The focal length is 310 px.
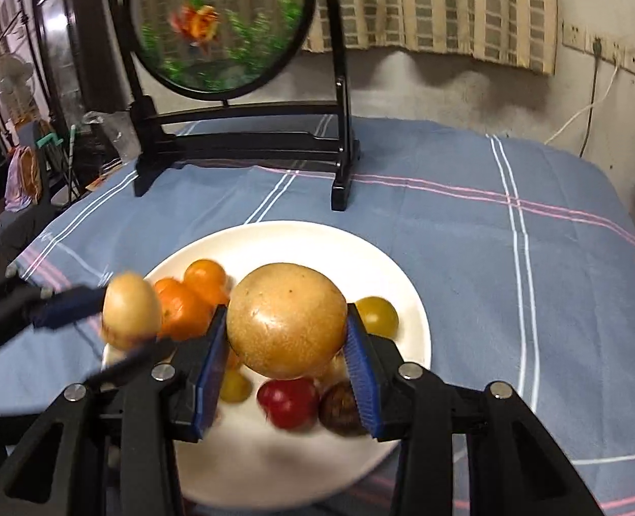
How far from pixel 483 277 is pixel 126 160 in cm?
120.5

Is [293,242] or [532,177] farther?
[532,177]

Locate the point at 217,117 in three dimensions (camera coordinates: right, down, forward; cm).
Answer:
(-14.1, -20.0, 39.8)

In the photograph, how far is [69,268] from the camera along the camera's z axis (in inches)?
12.71

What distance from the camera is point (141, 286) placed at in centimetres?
12.4

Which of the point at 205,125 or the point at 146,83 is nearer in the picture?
the point at 205,125

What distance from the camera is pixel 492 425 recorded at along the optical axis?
0.06m

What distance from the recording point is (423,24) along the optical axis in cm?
62.5

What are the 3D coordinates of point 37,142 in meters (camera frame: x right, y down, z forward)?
(-1.556, -0.620, 1.131)

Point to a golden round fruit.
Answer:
(286, 319)

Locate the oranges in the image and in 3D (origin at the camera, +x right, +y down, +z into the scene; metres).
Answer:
(190,298), at (-0.083, 0.028, 0.193)

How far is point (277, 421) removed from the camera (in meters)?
0.17

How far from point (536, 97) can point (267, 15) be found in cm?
86.0

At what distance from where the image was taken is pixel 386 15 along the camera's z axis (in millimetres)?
691

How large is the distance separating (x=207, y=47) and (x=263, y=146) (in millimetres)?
167

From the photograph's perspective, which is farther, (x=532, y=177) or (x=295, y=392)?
(x=532, y=177)

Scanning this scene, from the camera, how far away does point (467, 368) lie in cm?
20.8

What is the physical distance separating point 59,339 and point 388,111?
103.6cm

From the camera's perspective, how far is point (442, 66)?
0.76 m
